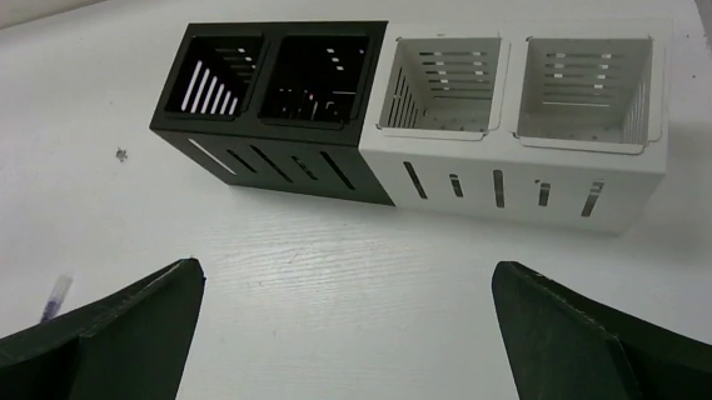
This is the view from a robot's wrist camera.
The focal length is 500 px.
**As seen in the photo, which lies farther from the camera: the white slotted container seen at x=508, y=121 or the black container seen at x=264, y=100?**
The black container.

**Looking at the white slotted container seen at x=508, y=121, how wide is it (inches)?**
7.2 inches.

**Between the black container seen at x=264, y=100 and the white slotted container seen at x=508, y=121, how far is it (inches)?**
7.2 inches.

